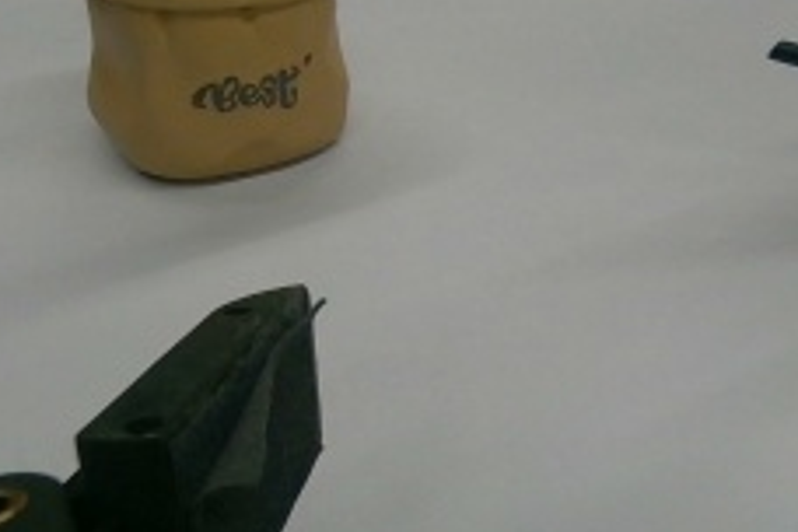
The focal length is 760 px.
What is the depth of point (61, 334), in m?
0.199
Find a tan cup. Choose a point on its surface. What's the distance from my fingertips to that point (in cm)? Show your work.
Where the fingertips would meet: at (588, 342), depth: about 11.2 cm
Tan cup: at (215, 54), depth: about 22.5 cm
Ahead = object depth - fingertip depth = 22.5 - 11.2 = 11.3 cm
Right of the fingertips: about -10.0 cm
Down from the fingertips: about -7.9 cm
Straight-line distance = sqrt(ahead^2 + right^2 + down^2) = sqrt(11.3^2 + (-10.0)^2 + (-7.9)^2) = 17.0 cm
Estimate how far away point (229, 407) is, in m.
0.074
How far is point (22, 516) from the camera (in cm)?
6.1
